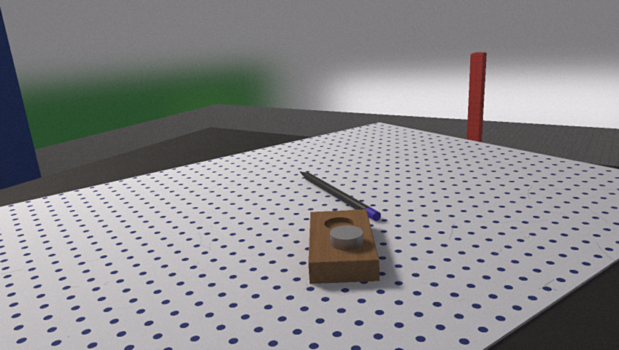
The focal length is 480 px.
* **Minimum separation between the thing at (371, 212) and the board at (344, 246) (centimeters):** 0.9
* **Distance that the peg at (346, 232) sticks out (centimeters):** 0.7
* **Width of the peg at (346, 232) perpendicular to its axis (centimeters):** 2.1
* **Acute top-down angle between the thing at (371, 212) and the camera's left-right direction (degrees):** 64
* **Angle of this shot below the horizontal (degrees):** 18
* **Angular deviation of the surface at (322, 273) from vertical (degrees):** 0
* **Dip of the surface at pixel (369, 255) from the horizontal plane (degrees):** 0
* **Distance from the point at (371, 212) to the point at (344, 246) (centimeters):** 7.9
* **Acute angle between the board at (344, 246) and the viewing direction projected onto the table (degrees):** 2
